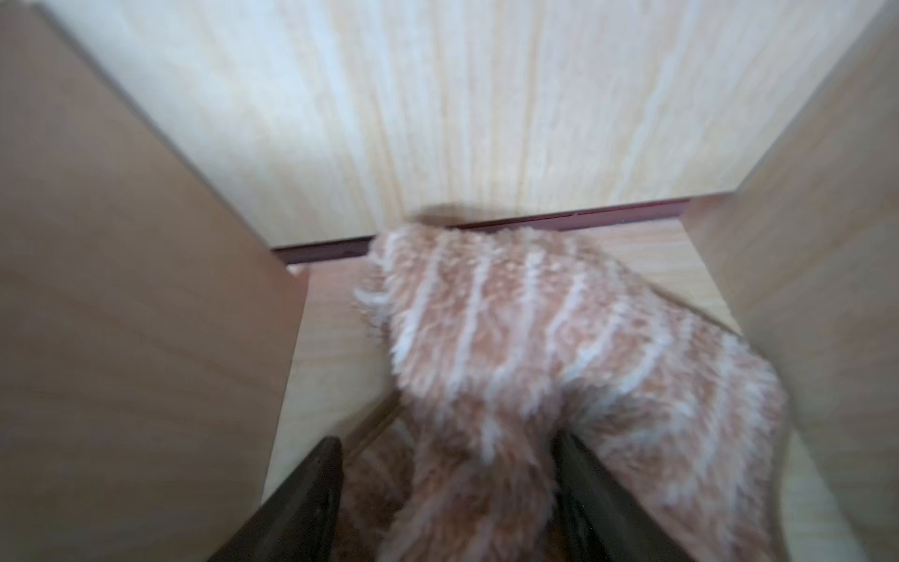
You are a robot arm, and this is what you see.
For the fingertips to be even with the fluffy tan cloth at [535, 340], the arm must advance 7 mm.
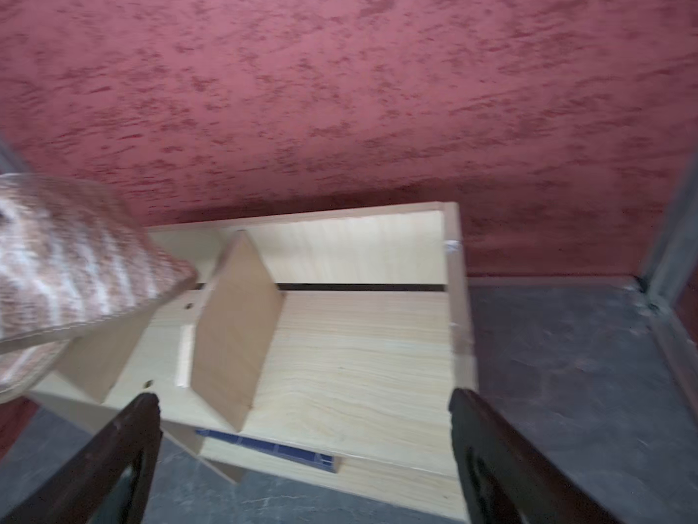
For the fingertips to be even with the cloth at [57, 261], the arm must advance 91 mm.
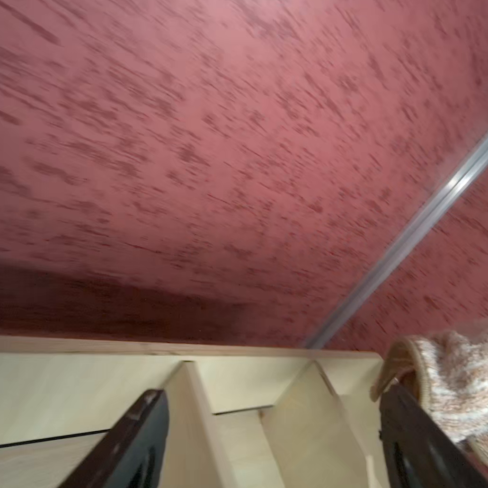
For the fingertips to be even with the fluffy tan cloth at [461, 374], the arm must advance 95 mm.
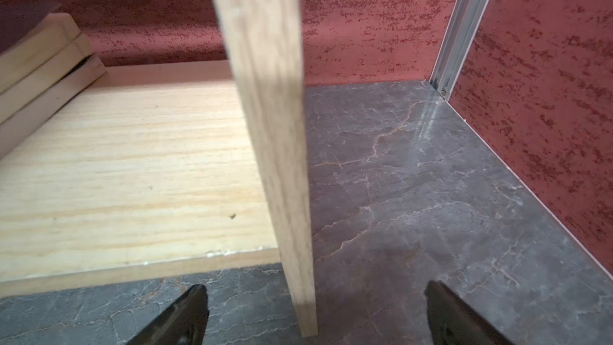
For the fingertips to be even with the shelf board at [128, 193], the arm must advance 25 mm.
